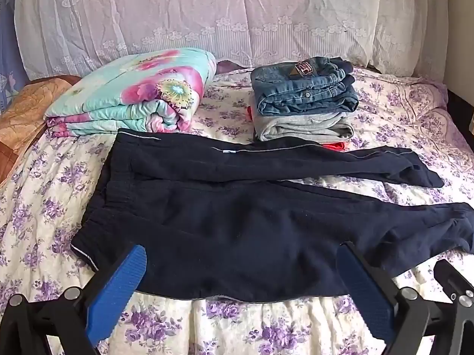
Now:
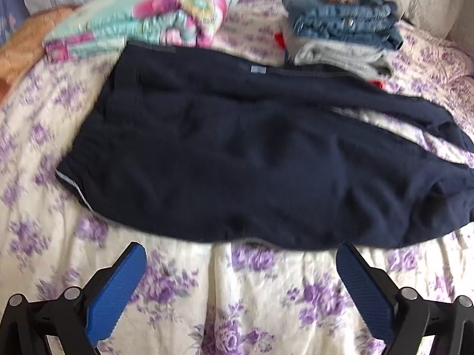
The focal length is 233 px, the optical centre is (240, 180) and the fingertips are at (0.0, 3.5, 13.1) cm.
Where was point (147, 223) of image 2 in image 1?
[145, 287]
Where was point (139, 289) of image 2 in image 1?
[140, 330]
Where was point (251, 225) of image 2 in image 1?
[219, 287]
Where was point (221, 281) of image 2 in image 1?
[198, 325]
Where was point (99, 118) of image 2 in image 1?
[102, 202]
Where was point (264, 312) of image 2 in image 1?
[231, 347]
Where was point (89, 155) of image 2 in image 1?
[97, 235]
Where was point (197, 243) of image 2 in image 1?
[180, 300]
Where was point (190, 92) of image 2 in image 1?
[172, 180]
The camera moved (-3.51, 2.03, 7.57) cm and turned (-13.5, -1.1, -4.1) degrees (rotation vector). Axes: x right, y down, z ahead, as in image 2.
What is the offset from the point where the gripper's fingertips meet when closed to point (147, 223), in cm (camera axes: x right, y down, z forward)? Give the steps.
In image 1: (145, 287)
Lens distortion: too large to triangulate
Depth by eye ≈ 17.9 cm
Right of the camera ≈ -7.6 cm
Down from the camera ≈ 3.5 cm
From the fingertips = (right, down, depth) - fingertips = (-7.6, 3.5, 17.9) - (0.0, 3.5, 13.1) = (-7.6, 0.0, 4.8) cm
Would the fingertips close on that exact spot? no
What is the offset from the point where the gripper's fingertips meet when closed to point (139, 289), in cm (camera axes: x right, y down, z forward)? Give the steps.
In image 1: (140, 330)
Lens distortion: too large to triangulate
Depth by eye ≈ 14.9 cm
Right of the camera ≈ -7.6 cm
Down from the camera ≈ 8.2 cm
From the fingertips = (right, down, depth) - fingertips = (-7.6, 8.2, 14.9) - (0.0, 3.5, 13.1) = (-7.6, 4.7, 1.8) cm
Would the fingertips close on that exact spot? no
